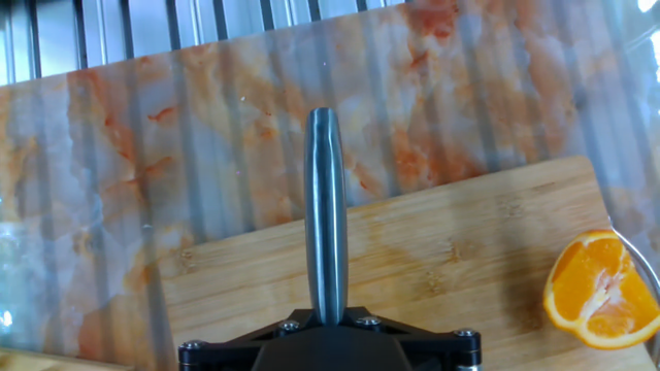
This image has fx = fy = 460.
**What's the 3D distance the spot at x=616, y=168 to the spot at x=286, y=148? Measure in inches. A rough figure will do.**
10 inches

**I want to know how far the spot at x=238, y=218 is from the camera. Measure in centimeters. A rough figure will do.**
Depth: 37 centimeters.

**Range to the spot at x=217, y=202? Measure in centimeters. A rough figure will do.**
The spot at x=217, y=202 sits about 38 centimeters away.

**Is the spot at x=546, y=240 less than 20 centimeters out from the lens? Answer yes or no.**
no

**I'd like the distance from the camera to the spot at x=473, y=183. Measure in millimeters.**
The depth is 355 millimeters.

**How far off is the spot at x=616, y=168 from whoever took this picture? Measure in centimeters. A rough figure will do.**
37 centimeters or so.

